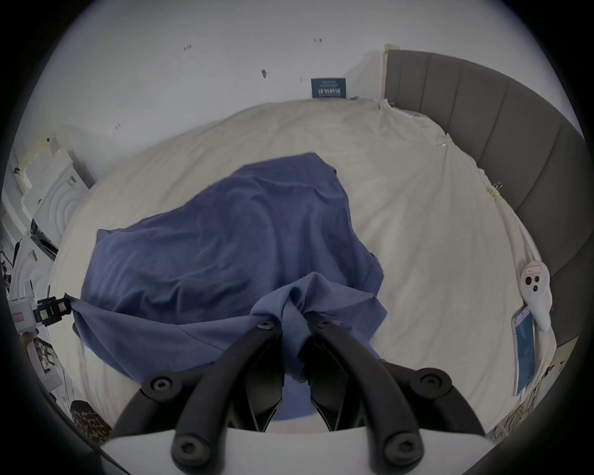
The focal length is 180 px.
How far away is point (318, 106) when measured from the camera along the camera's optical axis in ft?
1.793

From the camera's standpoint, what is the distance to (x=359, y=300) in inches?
5.46

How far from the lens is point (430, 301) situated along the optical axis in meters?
0.155

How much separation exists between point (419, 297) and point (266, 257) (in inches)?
7.20

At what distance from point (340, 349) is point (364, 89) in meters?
1.083

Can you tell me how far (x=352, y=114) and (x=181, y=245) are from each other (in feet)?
1.936

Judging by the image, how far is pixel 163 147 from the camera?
59.7cm

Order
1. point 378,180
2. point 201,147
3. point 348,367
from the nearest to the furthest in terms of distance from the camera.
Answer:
point 348,367
point 378,180
point 201,147

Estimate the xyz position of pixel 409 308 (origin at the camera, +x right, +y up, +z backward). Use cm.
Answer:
(12.2, -7.7, -15.7)

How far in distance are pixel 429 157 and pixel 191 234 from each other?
1.584 ft

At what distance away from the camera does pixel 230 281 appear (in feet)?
0.626

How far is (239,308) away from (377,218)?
206mm

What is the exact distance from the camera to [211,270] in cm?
20.1

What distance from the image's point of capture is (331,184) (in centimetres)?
24.9

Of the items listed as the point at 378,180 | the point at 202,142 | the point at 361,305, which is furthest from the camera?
the point at 202,142

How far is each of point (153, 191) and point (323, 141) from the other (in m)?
0.449

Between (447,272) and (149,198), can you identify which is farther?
(149,198)

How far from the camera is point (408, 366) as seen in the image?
124 mm

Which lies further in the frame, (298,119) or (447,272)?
(298,119)

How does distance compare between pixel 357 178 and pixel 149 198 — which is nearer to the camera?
pixel 357 178

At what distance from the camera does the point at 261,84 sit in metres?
0.633

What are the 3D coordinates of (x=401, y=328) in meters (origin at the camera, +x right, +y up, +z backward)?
(0.109, -0.095, -0.148)

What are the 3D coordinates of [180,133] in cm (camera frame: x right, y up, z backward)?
(-67.3, 60.2, -74.2)
